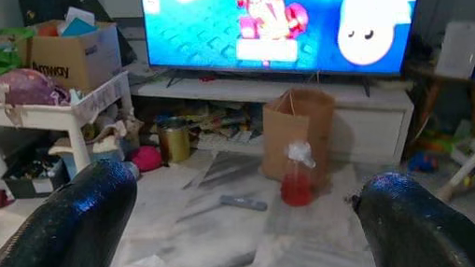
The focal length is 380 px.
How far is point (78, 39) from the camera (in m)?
1.335
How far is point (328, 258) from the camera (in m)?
1.161
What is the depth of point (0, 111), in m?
1.350
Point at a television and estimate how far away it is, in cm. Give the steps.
Location: (284, 12)
Opposite edges: (144, 13), (412, 13)
Span in the image = 412 - 144 = 268 px
Physical span: about 110.2 cm
Distance = focal length * physical span / span in the image = 380 * 110.2 / 268 = 156.3 cm
